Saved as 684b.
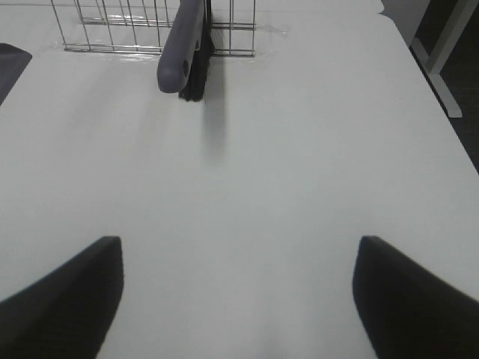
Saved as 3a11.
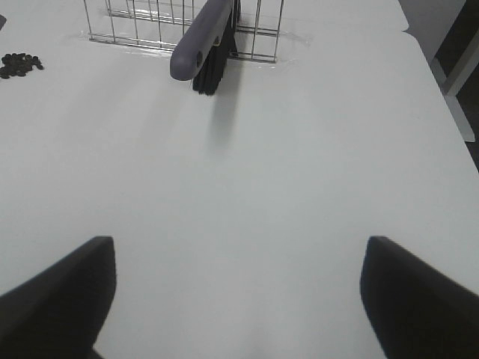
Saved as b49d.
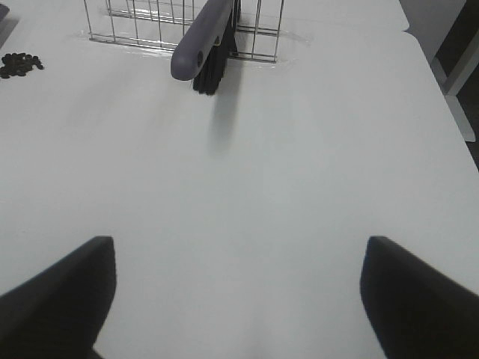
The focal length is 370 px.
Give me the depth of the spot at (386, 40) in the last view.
I'd estimate 66.7 centimeters.

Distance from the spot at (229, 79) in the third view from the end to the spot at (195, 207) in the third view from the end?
Somewhere around 23.4 centimeters.

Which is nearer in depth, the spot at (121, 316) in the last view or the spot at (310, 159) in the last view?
The spot at (121, 316) in the last view, by the look of it.

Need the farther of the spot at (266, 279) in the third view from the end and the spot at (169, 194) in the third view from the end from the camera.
The more distant is the spot at (169, 194) in the third view from the end.

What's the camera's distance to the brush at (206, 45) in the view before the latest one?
Roughly 39.3 centimeters.

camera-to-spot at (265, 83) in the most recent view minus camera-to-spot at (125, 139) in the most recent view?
Something like 9.9 centimeters.

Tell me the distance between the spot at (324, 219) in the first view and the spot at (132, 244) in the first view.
Around 20.0 centimeters, point to point.

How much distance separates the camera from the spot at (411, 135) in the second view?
The spot at (411, 135) in the second view sits about 51.2 centimeters away.

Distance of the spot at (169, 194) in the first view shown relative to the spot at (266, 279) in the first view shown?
About 14.2 centimeters.

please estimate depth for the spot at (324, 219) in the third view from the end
Close to 40.0 centimeters.

